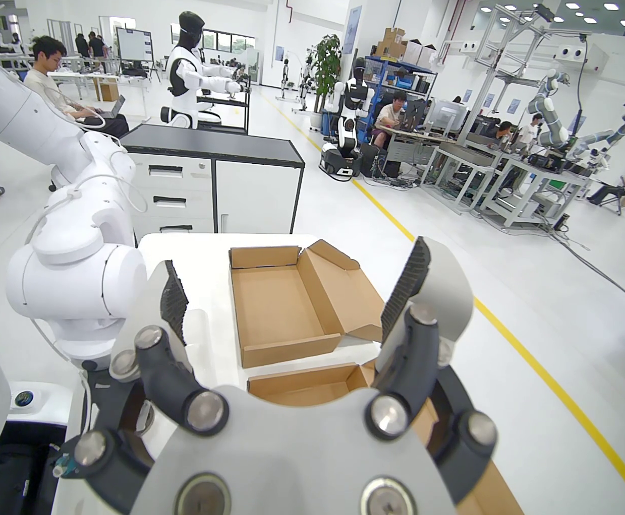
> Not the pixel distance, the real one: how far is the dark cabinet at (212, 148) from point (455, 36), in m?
7.313m
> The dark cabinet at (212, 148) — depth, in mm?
946mm
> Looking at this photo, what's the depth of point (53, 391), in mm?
598mm
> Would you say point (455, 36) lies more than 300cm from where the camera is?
yes
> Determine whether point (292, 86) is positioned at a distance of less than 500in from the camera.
yes
